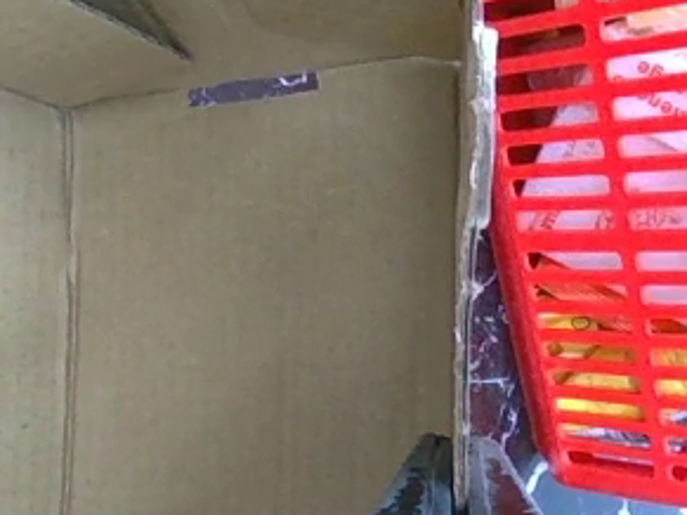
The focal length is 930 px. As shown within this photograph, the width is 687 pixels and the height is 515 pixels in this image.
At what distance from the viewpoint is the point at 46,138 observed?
0.657 feet

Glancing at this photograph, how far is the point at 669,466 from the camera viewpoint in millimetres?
389

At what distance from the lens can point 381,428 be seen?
17.2 cm

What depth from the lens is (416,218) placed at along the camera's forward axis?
0.172 metres

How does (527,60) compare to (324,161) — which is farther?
(527,60)

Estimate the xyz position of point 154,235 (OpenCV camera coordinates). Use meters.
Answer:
(-0.038, -0.004, 0.196)

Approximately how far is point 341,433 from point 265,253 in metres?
0.038

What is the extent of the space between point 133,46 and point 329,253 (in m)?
0.051

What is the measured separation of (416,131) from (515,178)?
21.1 centimetres

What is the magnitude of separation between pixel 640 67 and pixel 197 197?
20.5 cm

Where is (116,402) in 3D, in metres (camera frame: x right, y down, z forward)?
(-0.046, 0.030, 0.195)

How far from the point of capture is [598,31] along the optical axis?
335 mm

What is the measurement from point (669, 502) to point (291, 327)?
0.923 ft

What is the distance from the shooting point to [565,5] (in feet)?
1.129

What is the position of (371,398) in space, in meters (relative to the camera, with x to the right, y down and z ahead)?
(0.005, 0.026, 0.174)

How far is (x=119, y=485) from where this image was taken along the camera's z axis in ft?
0.631

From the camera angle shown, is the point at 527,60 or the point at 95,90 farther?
the point at 527,60

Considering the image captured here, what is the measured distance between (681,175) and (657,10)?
0.199 feet

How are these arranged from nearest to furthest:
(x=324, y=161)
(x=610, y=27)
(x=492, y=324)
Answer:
(x=324, y=161) → (x=610, y=27) → (x=492, y=324)

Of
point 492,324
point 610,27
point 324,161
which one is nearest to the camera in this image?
point 324,161

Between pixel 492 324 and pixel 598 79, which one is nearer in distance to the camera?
pixel 598 79

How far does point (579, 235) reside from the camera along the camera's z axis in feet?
1.214

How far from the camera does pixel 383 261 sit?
0.573ft
